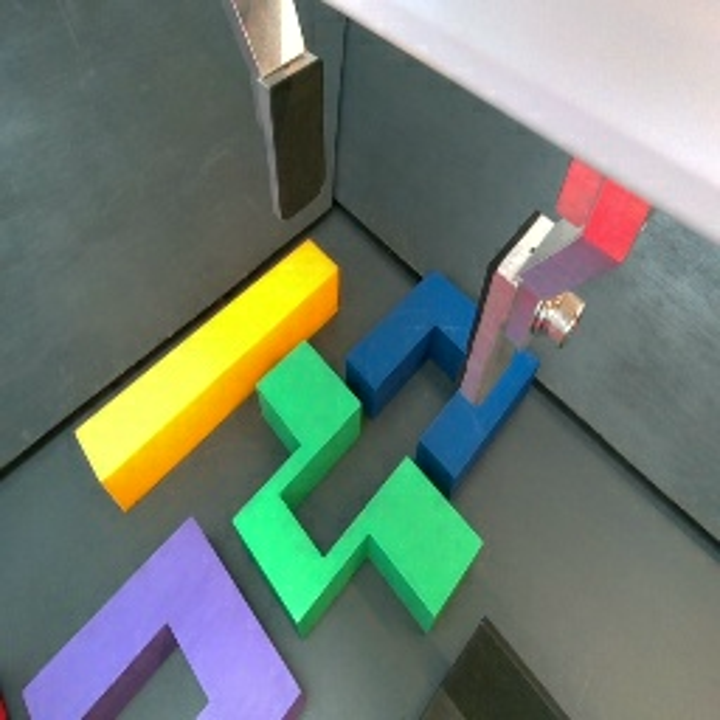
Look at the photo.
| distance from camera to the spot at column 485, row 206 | 35.7 cm |
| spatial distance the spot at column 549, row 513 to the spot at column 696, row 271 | 15.2 cm |
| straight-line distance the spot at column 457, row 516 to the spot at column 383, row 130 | 27.2 cm |
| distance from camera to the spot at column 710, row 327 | 28.1 cm |
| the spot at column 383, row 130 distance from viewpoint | 40.5 cm |
